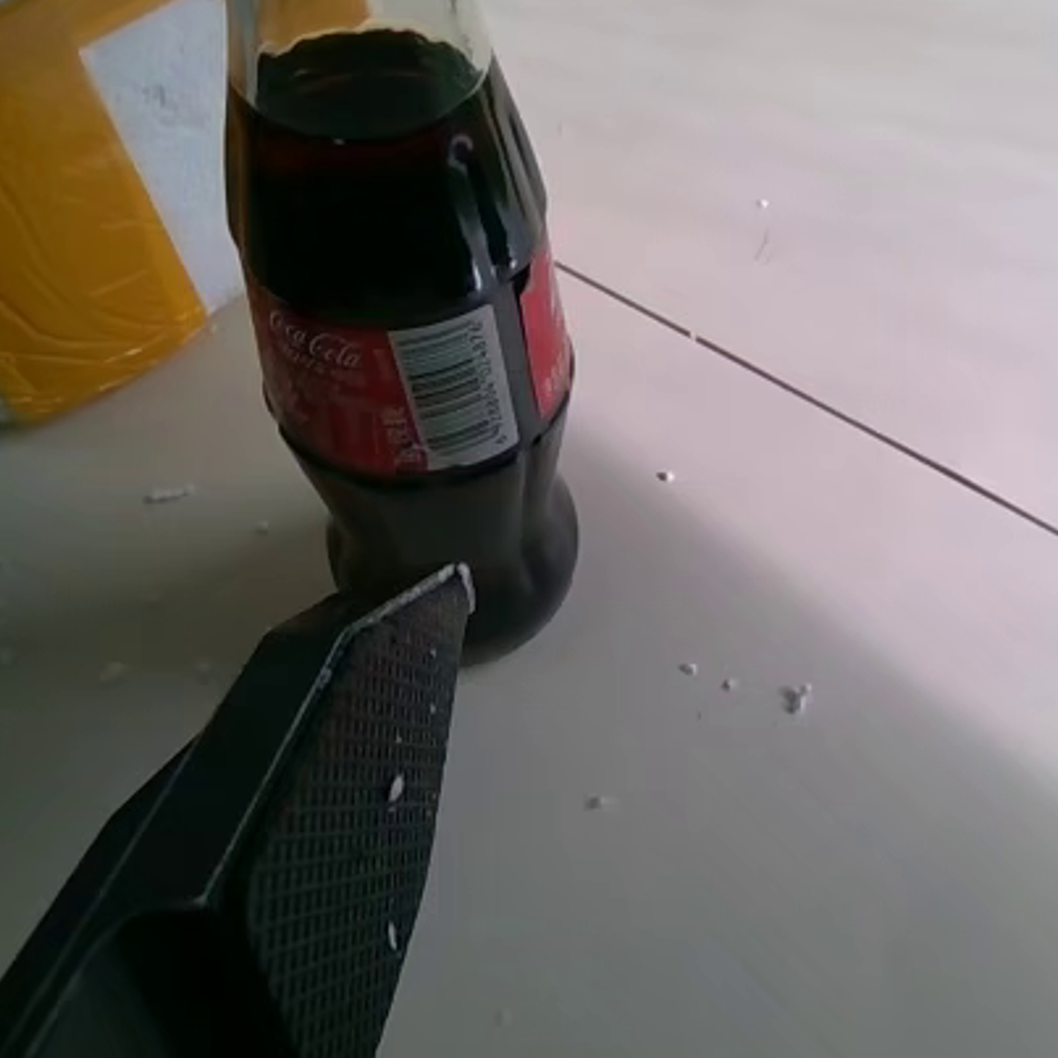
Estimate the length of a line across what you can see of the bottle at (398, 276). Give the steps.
True size ≈ 4.7 cm
Edges: (250, 302), (551, 251)
Size in pixels = √((551 − 250)² + (302 − 251)²) = 305 px
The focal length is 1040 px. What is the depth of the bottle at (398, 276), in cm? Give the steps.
Distance from the camera = focal length × true size / size in pixels = 1040 × 4.7 / 305 = 16.0 cm
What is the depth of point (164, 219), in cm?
25.2
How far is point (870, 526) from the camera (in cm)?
25.8
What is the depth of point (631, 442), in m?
0.268
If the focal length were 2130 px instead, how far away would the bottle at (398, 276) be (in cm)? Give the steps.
Distance from the camera = focal length × true size / size in pixels = 2130 × 4.7 / 305 = 32.8 cm
